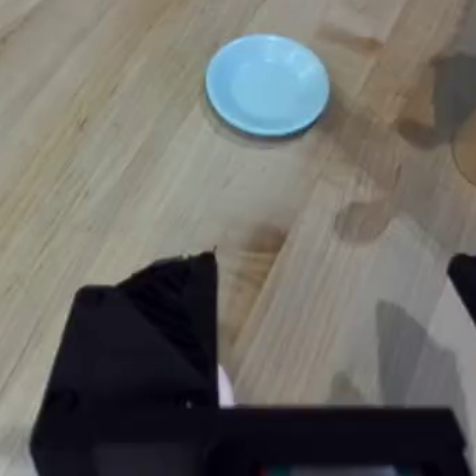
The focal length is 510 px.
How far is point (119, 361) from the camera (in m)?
0.114
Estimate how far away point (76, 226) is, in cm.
29.7
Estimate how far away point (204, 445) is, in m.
0.090
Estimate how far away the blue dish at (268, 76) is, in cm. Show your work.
Actual span ≈ 7.9 cm
Edges: (206, 85), (328, 85)
Apparent span = 328 - 206 = 122 px
Distance = focal length × actual span / apparent span = 510 × 7.9 / 122 = 33.0 cm
